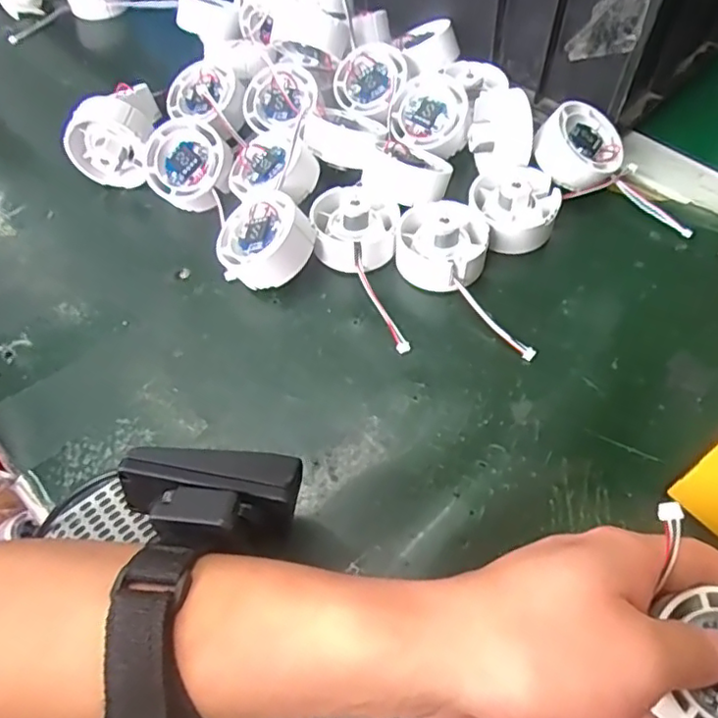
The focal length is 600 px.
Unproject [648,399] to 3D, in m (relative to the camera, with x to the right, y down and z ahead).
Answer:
(0.151, 0.021, 0.316)

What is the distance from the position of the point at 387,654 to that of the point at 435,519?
0.322 ft

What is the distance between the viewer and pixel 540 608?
0.614 feet

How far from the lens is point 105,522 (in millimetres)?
289

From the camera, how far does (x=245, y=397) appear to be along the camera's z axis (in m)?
0.326

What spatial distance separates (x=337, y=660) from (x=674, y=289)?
0.936 feet

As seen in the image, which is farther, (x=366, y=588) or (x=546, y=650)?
(x=366, y=588)

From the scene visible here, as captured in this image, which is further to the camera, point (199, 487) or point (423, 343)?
point (423, 343)

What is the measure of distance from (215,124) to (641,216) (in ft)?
0.948

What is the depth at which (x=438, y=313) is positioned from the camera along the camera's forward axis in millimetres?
355

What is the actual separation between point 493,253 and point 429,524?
18.7cm

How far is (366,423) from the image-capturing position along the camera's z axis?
1.034 feet

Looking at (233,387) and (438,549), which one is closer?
(438,549)

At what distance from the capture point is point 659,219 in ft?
1.259

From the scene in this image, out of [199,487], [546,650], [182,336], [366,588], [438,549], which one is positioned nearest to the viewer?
[546,650]

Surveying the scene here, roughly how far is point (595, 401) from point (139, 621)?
0.764 ft

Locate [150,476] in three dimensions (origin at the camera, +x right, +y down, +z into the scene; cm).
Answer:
(-8.3, 4.7, 24.1)

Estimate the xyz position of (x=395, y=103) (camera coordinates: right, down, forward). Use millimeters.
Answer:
(26, -177, 419)

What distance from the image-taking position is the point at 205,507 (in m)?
0.229

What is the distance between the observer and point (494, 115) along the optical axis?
0.393 meters

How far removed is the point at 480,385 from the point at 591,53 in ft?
0.797

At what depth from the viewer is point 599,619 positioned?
18.4 centimetres

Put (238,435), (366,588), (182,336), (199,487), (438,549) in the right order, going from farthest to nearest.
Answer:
(182,336)
(238,435)
(438,549)
(199,487)
(366,588)
